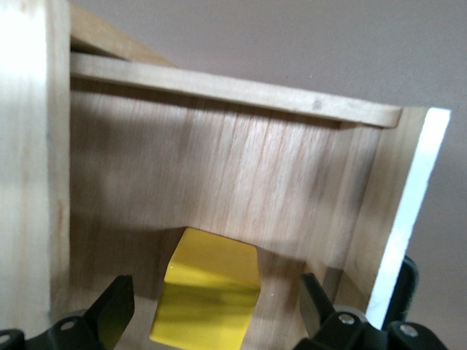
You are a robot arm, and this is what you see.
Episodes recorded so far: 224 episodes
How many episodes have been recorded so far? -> 224 episodes.
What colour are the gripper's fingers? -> Black.
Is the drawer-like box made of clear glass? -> No, it's made of wood.
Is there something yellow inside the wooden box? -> Yes.
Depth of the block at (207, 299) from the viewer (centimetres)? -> 14.1
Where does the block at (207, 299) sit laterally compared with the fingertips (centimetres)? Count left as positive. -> +0.3
